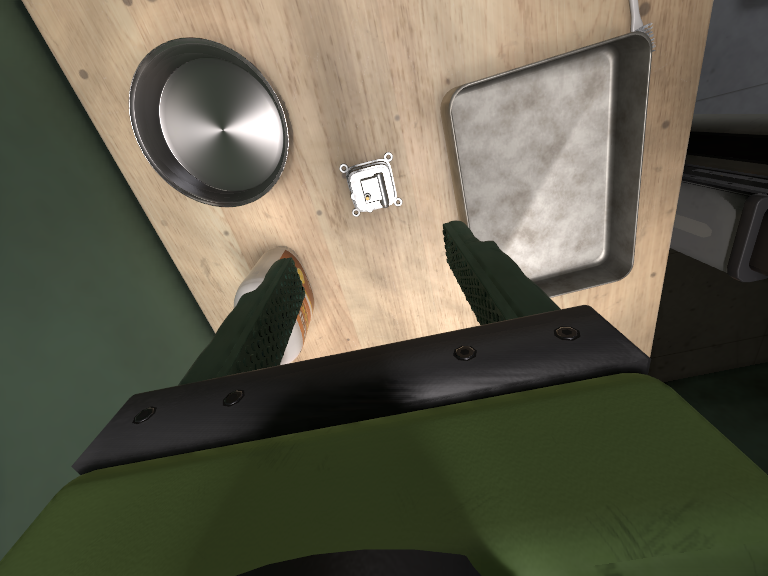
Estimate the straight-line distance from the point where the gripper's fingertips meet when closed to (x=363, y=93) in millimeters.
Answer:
255

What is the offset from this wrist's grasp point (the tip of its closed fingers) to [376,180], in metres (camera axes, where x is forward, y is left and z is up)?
(0.176, 0.001, 0.101)

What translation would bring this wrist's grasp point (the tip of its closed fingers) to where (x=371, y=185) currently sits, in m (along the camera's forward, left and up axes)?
(0.178, 0.006, 0.096)

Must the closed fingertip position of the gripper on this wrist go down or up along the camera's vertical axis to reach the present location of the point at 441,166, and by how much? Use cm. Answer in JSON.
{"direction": "up", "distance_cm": 12.7}

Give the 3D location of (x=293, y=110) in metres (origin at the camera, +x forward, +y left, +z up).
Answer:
(0.358, 0.098, 0.191)

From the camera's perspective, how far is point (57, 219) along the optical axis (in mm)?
301

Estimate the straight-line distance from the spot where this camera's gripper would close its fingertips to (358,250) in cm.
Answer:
25.3

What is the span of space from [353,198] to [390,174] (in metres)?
0.050

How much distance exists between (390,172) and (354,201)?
53 millimetres

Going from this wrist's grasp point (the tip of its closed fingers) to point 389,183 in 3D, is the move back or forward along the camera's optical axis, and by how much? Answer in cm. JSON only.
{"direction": "forward", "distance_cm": 18.7}

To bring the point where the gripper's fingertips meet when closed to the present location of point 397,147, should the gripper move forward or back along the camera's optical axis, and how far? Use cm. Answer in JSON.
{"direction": "forward", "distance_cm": 19.4}

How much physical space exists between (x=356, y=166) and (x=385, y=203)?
0.058 metres

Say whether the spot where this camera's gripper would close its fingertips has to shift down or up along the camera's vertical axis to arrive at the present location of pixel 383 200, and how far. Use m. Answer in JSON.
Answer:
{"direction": "up", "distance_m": 0.082}

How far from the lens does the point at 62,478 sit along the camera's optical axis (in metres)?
0.259

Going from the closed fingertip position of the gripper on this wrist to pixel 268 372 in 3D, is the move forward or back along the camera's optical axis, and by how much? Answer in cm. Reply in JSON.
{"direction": "back", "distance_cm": 10.8}

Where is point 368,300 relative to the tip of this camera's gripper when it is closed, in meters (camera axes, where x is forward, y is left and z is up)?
(0.285, 0.015, -0.033)

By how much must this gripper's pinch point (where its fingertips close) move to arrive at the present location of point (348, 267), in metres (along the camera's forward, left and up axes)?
(0.260, 0.040, 0.012)

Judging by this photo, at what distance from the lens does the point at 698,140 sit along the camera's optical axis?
0.833m

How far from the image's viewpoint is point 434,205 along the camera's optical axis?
411 mm

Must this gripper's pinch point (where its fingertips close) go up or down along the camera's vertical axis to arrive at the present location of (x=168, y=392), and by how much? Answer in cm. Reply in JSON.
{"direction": "down", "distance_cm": 4.0}
